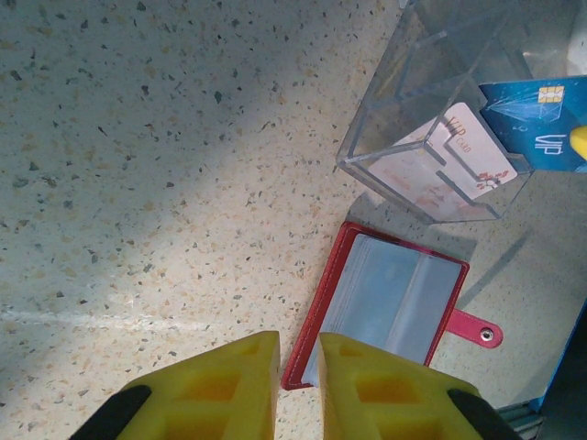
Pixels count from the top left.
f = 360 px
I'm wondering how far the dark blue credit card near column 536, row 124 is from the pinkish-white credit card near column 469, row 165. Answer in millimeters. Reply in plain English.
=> It's about 35 mm.
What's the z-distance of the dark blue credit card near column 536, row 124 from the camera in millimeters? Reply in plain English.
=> The dark blue credit card near column 536, row 124 sits about 169 mm away.
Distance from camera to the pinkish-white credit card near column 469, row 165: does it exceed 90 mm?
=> Yes
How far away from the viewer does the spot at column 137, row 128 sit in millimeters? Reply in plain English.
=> I'd say 128 mm.
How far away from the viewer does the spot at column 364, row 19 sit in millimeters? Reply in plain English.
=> 173 mm.
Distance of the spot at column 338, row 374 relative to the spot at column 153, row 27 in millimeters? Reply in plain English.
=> I get 124 mm.
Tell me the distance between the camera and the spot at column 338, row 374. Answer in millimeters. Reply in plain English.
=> Somewhere near 67 mm.
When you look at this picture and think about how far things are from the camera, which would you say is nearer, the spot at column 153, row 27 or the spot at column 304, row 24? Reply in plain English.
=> The spot at column 153, row 27 is closer.
